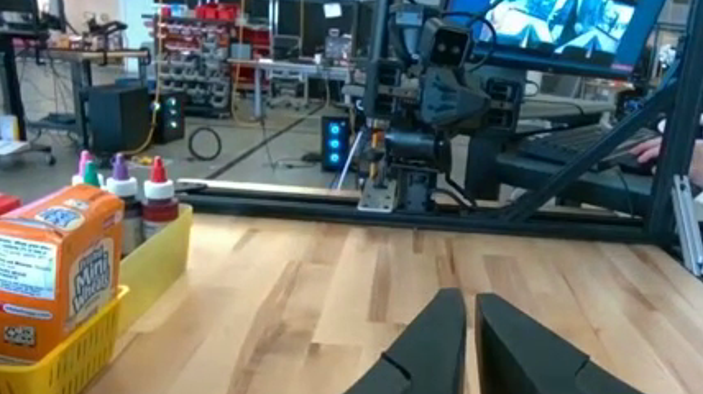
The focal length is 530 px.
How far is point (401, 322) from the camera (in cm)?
40.8
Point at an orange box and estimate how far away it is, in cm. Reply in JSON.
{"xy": [53, 242], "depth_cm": 27.0}
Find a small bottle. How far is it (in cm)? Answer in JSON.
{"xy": [156, 191], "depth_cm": 44.4}
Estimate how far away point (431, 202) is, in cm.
64.5
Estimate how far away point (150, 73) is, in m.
3.629
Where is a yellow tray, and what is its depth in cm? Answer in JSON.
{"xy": [32, 389], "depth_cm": 27.1}
